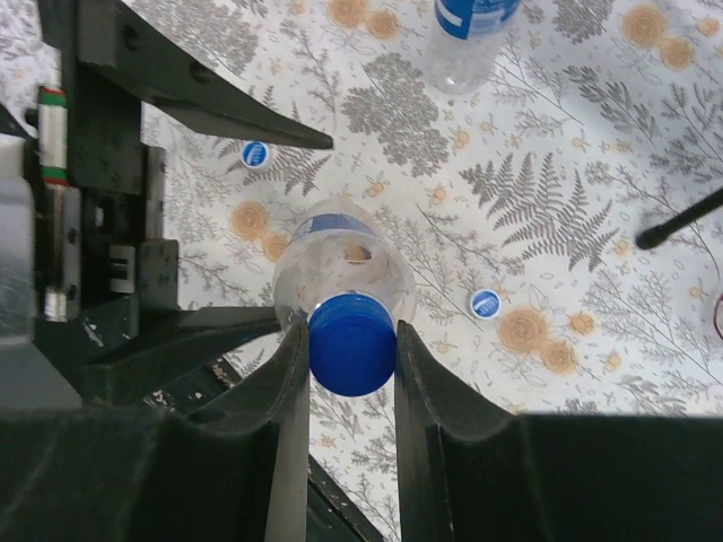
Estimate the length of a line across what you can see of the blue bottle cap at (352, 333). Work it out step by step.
True size ≈ 3.3 cm
Opposite edges: (351, 293), (354, 396)
Apparent size = √((354 - 351)² + (396 - 293)²) = 103 px
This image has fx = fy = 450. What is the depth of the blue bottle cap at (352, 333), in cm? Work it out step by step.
Depth = focal length · true size / apparent size = 450 · 3.3 / 103 = 14.4 cm
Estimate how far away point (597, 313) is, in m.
0.42
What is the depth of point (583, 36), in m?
0.43
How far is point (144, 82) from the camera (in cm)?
15.5
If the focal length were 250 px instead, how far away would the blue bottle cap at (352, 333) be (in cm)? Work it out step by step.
Depth = focal length · true size / apparent size = 250 · 3.3 / 103 = 8.0 cm
